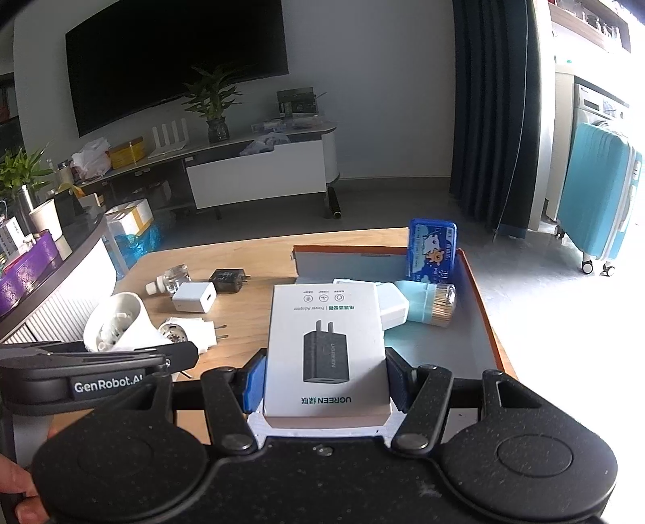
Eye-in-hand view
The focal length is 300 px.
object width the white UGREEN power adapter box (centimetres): 4.8
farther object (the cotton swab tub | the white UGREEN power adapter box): cotton swab tub
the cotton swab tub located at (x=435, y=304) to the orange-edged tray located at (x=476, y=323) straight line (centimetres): 4.7
